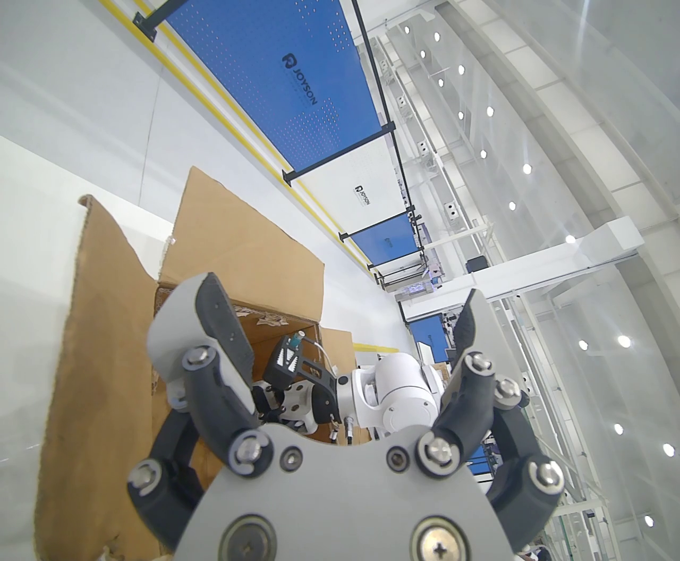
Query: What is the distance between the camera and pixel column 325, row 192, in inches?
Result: That's 112.0 inches.
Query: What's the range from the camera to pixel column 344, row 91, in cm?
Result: Close to 187.1 centimeters.
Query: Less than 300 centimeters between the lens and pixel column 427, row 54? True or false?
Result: False.
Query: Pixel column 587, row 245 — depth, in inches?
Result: 190.9 inches or so.
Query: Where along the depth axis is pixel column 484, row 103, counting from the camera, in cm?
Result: Roughly 641.6 centimeters.
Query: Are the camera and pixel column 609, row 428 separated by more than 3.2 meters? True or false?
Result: True.
